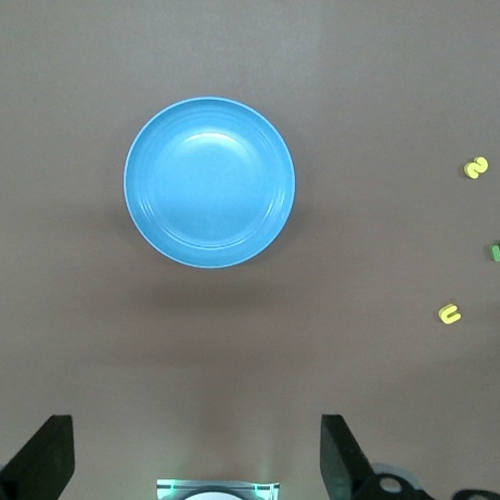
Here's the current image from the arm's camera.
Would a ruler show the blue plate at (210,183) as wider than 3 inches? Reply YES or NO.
YES
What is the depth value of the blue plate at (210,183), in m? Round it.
0.50
